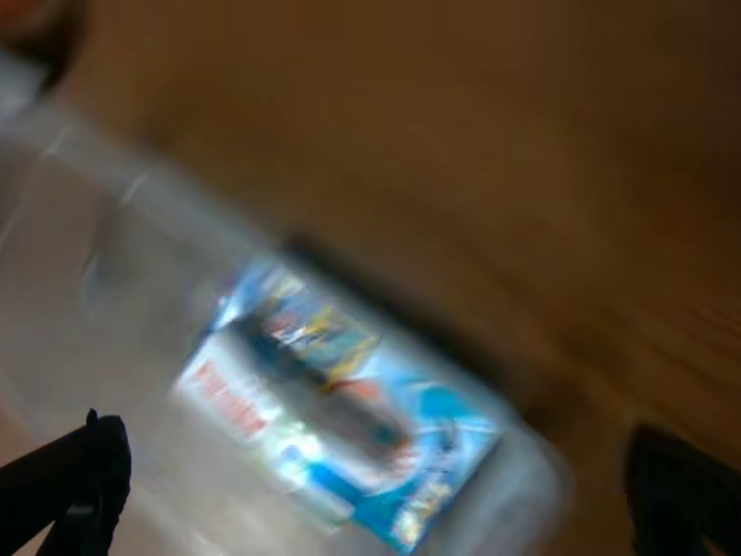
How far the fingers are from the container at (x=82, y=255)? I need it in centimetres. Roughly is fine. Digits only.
33
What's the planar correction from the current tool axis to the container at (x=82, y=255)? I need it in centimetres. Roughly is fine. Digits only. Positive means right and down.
(-21, 6)
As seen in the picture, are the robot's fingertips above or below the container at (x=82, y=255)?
below
